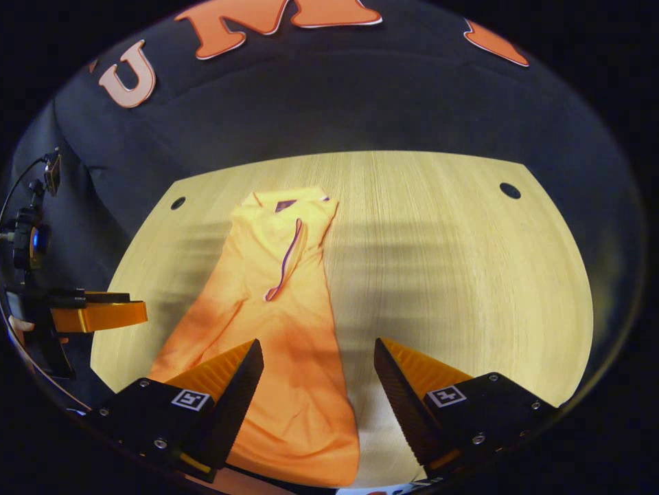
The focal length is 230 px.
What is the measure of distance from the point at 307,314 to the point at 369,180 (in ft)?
1.033

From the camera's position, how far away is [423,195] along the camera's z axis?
37.5cm

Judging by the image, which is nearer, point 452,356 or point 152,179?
point 452,356

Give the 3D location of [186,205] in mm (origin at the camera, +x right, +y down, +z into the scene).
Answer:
(-386, -135, 502)

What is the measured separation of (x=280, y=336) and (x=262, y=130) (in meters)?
0.492

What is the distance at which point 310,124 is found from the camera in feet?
1.389

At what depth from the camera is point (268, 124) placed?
0.423 metres

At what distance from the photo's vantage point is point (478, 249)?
11.29 inches

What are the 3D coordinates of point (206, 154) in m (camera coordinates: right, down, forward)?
(-0.343, -0.305, 0.507)

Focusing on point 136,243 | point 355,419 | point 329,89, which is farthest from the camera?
point 136,243

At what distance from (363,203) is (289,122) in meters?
0.277

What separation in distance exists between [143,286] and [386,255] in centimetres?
50.1

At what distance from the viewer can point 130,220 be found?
25.21 inches

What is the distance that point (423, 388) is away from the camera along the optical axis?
77 millimetres

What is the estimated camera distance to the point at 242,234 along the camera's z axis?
37.8 centimetres

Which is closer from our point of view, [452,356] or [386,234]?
[452,356]

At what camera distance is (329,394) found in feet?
0.666

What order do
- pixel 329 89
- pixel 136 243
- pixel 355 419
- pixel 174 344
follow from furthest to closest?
pixel 136 243, pixel 329 89, pixel 174 344, pixel 355 419

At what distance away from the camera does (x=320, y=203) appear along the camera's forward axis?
0.387 meters

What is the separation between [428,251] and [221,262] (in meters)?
0.336

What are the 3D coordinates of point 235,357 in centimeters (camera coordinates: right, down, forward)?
(-5.7, 7.7, 11.2)

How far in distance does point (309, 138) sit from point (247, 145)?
0.164m

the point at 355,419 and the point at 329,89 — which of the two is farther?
the point at 329,89
